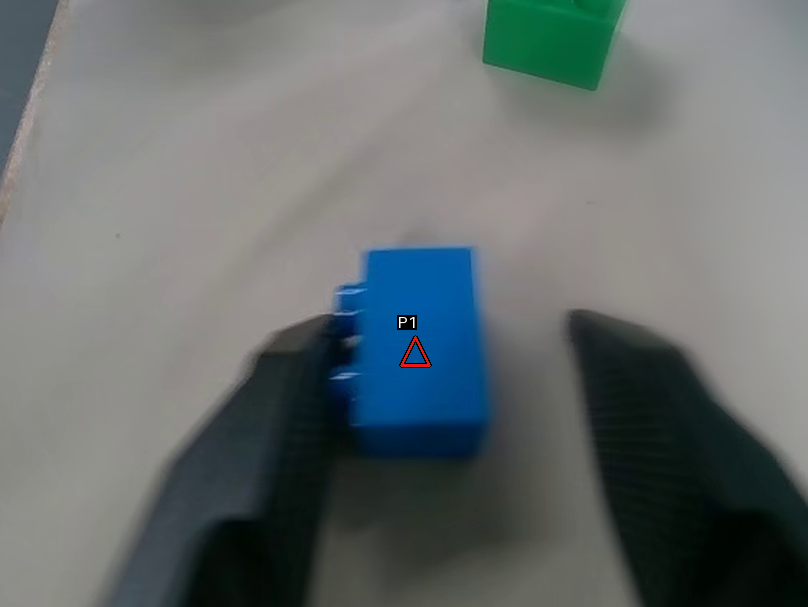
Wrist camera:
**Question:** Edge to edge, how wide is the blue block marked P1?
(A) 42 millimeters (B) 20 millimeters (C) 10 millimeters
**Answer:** (B) 20 millimeters

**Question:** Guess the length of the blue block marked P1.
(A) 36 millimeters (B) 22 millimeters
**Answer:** (A) 36 millimeters

